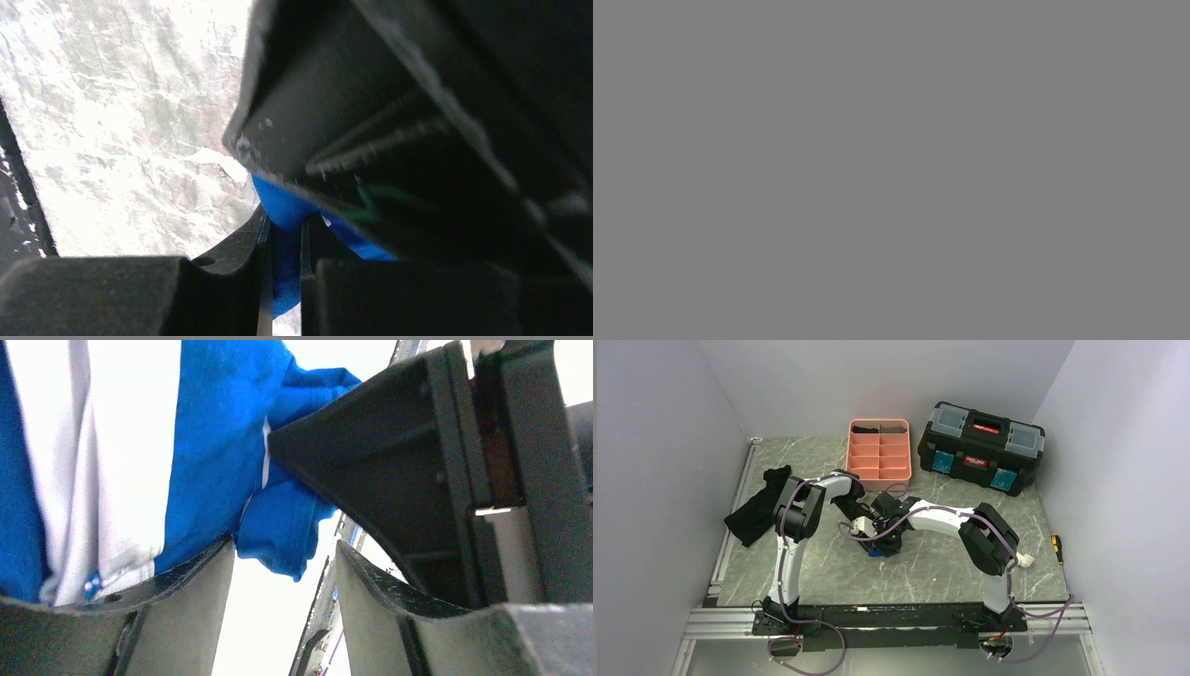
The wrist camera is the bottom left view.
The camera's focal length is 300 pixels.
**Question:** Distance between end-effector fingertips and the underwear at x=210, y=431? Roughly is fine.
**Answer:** About 7 cm straight-line.

